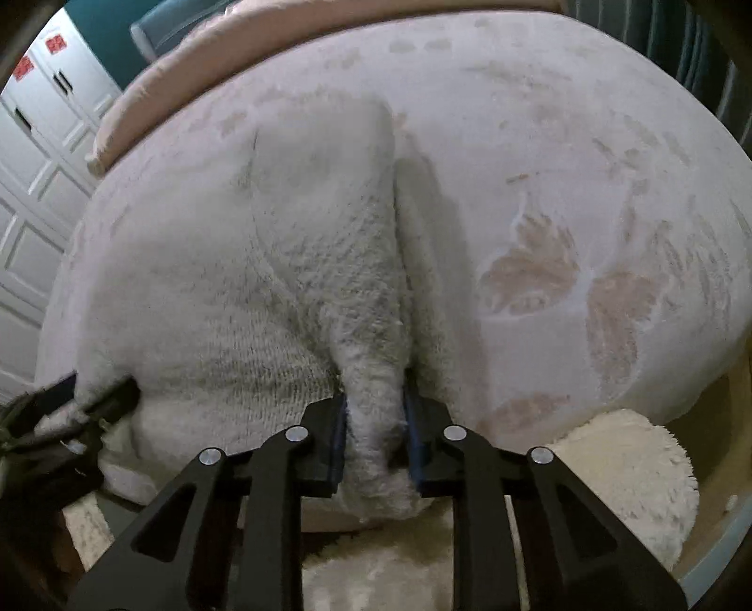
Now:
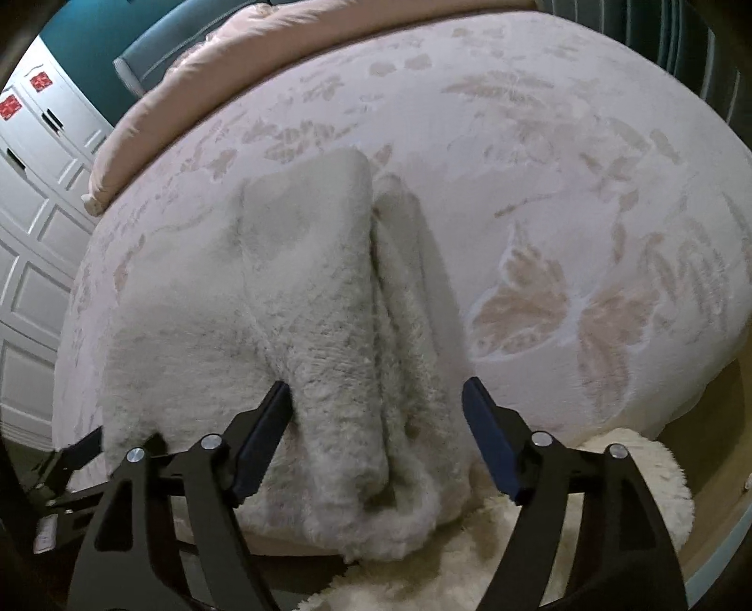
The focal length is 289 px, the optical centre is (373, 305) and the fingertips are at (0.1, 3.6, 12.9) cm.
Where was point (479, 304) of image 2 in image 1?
[488, 261]
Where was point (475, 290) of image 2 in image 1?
[485, 248]
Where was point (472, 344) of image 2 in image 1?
[478, 301]
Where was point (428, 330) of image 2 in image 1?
[438, 285]
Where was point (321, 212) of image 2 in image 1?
[344, 159]
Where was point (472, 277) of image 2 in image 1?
[482, 235]
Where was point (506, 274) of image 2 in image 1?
[517, 236]
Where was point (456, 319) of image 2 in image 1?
[464, 275]
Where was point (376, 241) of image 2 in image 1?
[396, 192]
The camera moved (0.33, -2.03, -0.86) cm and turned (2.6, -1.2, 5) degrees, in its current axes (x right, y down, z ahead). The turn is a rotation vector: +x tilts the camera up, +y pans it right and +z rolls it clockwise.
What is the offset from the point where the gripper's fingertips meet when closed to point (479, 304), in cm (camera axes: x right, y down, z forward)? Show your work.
Match in image 1: (488, 261)
Lens distortion: too large to triangulate
Depth ≈ 14.6 cm
Right of the camera ≈ 5.6 cm
Down from the camera ≈ -0.1 cm
From the fingertips = (right, down, depth) − fingertips = (5.6, -0.1, 14.6) − (0.1, 3.6, 12.9) = (5.5, -3.7, 1.7) cm
Between the fingers? no
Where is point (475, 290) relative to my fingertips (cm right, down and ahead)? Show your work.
Match in image 1: (485, 248)
Lens distortion: too large to triangulate
Depth ≈ 15.0 cm
Right of the camera ≈ 5.6 cm
Down from the camera ≈ -0.8 cm
From the fingertips = (right, down, depth) − fingertips = (5.6, -0.8, 15.0) − (0.1, 3.6, 12.9) = (5.5, -4.4, 2.1) cm
Between the fingers? no
